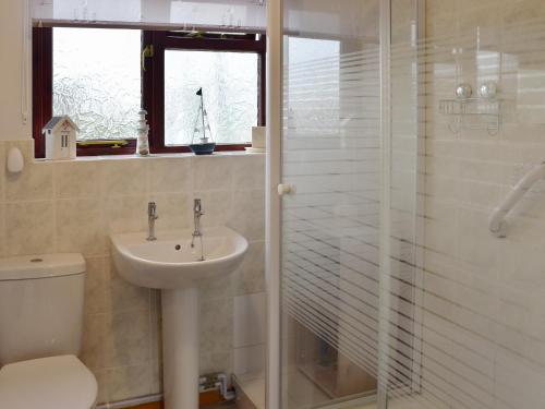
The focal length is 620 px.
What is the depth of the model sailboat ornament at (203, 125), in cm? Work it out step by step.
Opposite edges: (196, 91), (211, 154)
Actual span ≈ 30.5 cm
Span in the image = √((211 − 196)² + (154 − 91)²) = 65 px
Distance = focal length × actual span ÷ span in the image = 620 × 30.5 ÷ 65 = 290.9 cm
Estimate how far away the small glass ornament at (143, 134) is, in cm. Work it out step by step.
Opposite edges: (142, 108), (142, 155)
Actual span ≈ 20.5 cm
Span in the image = 155 − 108 = 47 px
Distance = focal length × actual span ÷ span in the image = 620 × 20.5 ÷ 47 = 270.4 cm
